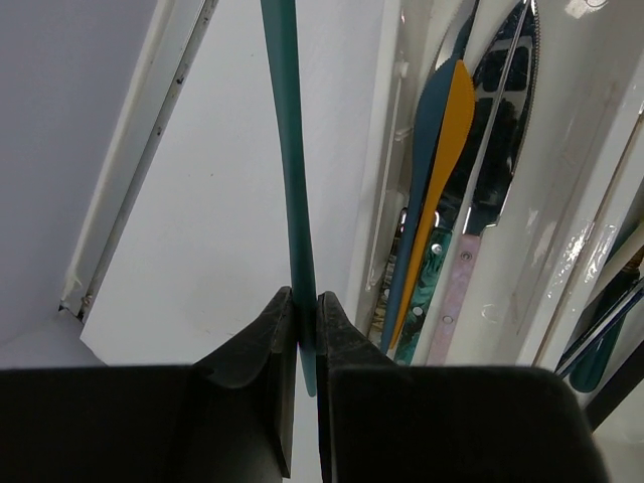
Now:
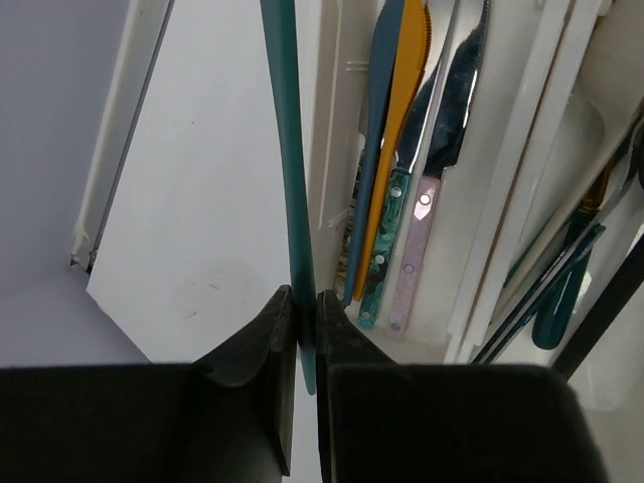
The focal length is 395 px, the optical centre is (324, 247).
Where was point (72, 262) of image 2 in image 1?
[61, 307]
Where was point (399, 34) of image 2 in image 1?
[447, 106]
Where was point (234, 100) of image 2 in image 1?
[261, 154]
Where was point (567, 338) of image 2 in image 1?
[602, 381]
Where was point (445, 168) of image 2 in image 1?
[486, 226]
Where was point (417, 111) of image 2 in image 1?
[459, 175]
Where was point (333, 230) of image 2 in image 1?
[374, 288]
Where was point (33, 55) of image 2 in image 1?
[43, 112]
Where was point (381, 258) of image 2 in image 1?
[419, 309]
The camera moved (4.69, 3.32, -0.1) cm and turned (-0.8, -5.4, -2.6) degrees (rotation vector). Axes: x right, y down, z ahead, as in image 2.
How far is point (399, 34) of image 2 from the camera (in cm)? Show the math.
Match in image 1: (447, 106)
Lens distortion: small
With the camera's turn undone = (447, 106) rotated by (0.8, 5.4, 2.6) degrees = (497, 101)
Parallax in x = 497 - 399 = 98 px
Pixels from centre = 497 - 324 = 173 px
Depth = (focal length * move right - pixels from centre * move ahead) / parallax = (395 * 4.69 - 173 * (-0.1)) / 98 = (1852.55 - (-17.3)) / 98 = 1869.85 / 98 = 19.1 cm
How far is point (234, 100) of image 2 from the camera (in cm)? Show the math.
Match in image 1: (261, 154)
Lens distortion: small
With the camera's turn undone = (261, 154) rotated by (0.8, 5.4, 2.6) degrees = (303, 147)
Parallax in x = 303 - 234 = 69 px
Pixels from centre = 303 - 324 = -21 px
Depth = (focal length * move right - pixels from centre * move ahead) / parallax = (395 * 4.69 - (-21) * (-0.1)) / 69 = (1852.55 - 2.1) / 69 = 1850.45 / 69 = 26.8 cm
